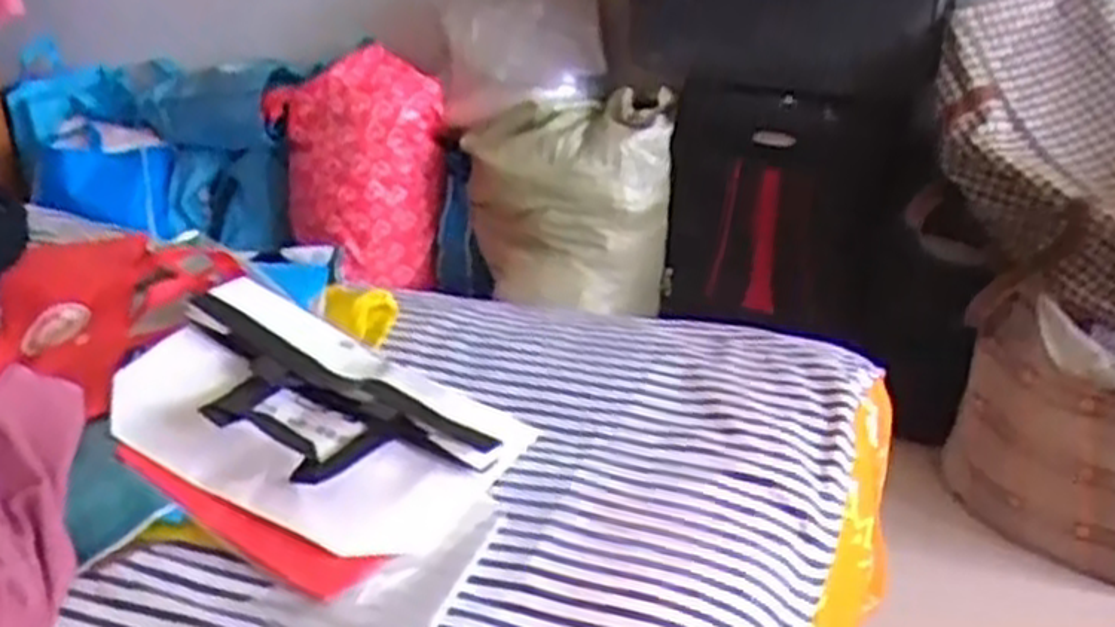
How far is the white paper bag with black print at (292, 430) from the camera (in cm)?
99.3
